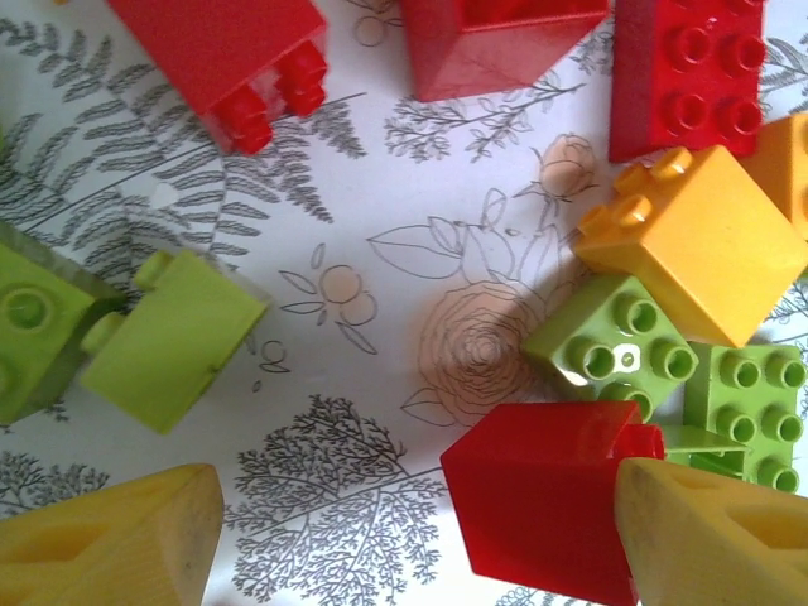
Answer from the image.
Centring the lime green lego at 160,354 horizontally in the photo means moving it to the right.
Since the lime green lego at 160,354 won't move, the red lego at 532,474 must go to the left in the image to meet it.
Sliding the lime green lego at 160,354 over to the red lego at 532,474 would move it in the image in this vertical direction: down.
